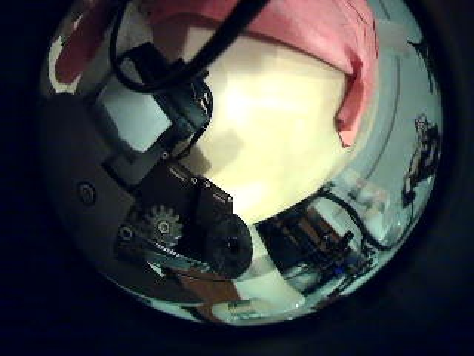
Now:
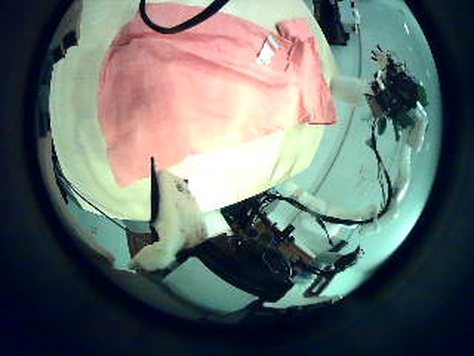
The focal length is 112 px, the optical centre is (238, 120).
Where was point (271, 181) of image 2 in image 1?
[330, 174]
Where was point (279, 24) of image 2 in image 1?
out of view
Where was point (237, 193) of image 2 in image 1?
[280, 203]
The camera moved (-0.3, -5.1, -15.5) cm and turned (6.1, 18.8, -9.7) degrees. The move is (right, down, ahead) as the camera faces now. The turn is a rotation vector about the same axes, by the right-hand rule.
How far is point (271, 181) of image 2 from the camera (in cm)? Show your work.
In image 1: (330, 174)
Lens distortion: too large to triangulate
Depth by eye ≈ 44.2 cm
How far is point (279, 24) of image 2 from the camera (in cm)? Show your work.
In image 1: out of view, so can't triangulate
Depth by eye ≈ 20.1 cm
